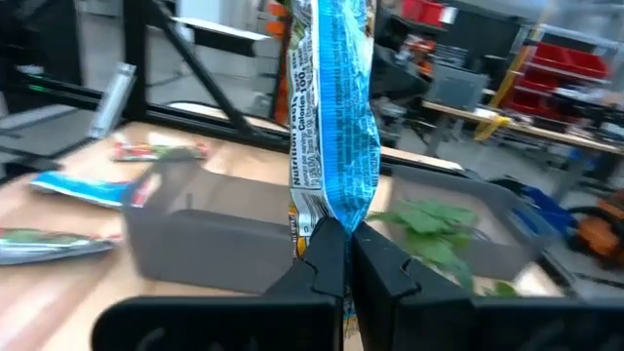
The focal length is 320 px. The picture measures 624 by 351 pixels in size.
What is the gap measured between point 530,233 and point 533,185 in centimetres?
293.0

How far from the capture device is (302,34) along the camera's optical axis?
105mm

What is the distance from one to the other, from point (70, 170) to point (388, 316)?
0.506 meters

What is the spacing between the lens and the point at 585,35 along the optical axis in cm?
397.3

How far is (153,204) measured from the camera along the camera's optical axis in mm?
343

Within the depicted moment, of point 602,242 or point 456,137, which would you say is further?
point 456,137

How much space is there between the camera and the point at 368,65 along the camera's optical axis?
0.348 ft

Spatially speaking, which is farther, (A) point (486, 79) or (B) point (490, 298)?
(A) point (486, 79)

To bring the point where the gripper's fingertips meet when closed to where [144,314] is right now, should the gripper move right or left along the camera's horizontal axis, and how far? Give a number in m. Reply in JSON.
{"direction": "left", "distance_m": 0.029}

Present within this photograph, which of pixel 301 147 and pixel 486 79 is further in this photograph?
pixel 486 79

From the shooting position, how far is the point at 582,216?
2227 millimetres

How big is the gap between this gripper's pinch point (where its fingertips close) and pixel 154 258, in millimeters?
243

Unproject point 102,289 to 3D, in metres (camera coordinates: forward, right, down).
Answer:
(0.278, -0.187, 0.099)

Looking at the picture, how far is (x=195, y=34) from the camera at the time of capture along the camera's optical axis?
164.28 inches

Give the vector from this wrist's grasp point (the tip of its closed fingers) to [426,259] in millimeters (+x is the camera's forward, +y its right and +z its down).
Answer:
(116, 70, 40)

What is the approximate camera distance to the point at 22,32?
60.1 cm

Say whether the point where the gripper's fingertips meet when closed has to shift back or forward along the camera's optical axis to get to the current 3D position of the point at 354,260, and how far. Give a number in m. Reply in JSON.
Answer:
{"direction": "back", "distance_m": 0.021}

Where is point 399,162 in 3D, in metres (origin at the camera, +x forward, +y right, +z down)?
(0.686, 0.185, -0.033)

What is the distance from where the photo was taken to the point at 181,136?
613 millimetres

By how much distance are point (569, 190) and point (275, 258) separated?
10.180 feet

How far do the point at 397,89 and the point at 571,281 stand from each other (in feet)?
1.148

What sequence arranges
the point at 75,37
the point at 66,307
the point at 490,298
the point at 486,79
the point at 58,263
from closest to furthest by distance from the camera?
1. the point at 490,298
2. the point at 66,307
3. the point at 58,263
4. the point at 486,79
5. the point at 75,37

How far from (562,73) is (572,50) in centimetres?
33.3

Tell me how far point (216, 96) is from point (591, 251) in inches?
106.44

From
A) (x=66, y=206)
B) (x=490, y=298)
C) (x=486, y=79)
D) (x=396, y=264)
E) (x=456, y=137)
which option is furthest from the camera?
(x=456, y=137)

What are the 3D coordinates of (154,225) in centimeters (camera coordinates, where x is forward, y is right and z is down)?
(27.0, -13.7, 4.1)

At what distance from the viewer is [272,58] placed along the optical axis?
8.338ft
